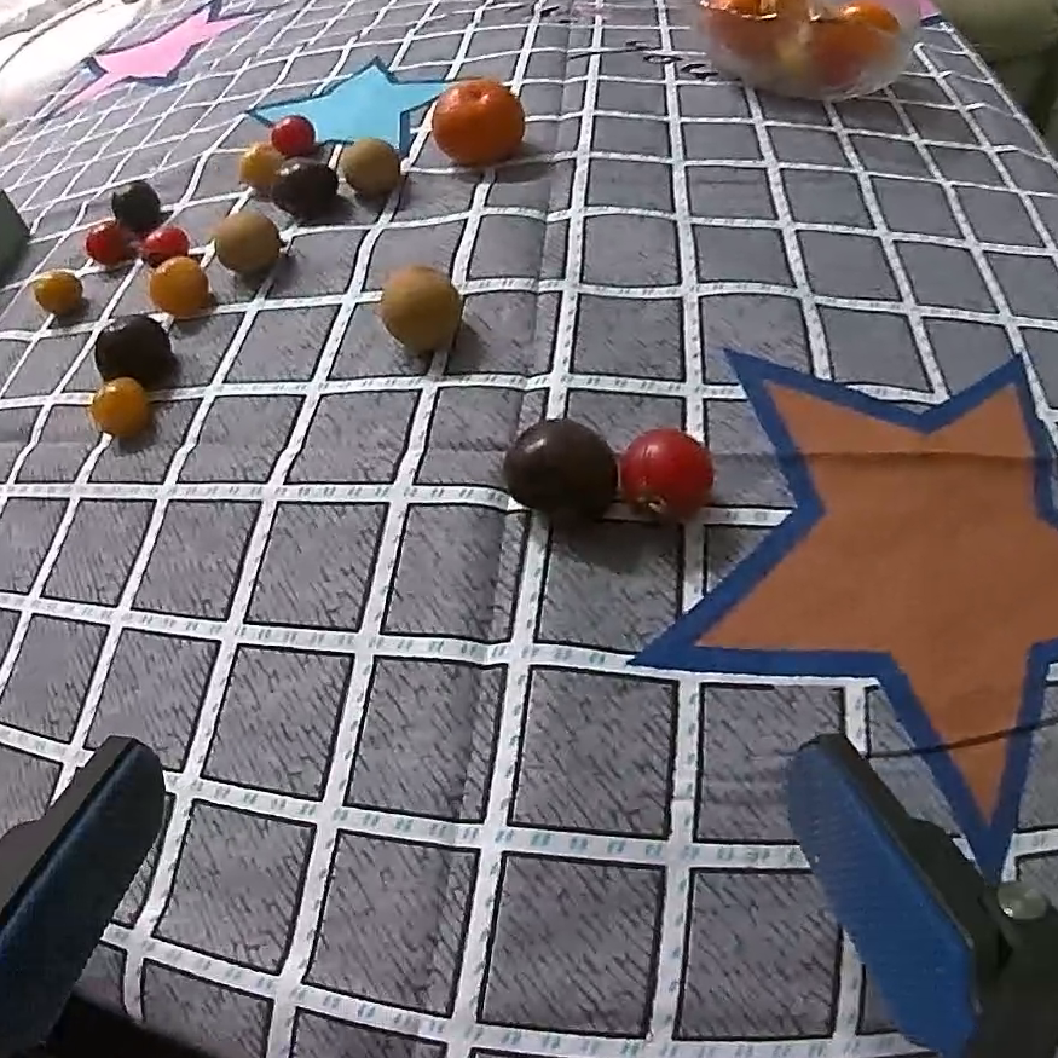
Q: Looking at the red tomato seen at 662,467, how wide is it (inches)?
A: Approximately 0.9 inches.
Q: what's the real distance the blue star seen at 366,102 to the orange star seen at 930,565
I need it in inches.
A: Approximately 13.6 inches.
Q: Give the depth of the orange star seen at 930,565 relative to the camera. I need it in inches.
A: Approximately 6.5 inches.
Q: depth of the red tomato seen at 662,467
I need it in inches.
A: Approximately 6.8 inches.
Q: What's the depth of the blue star seen at 366,102 in this frame (inches)?
A: Approximately 13.6 inches.
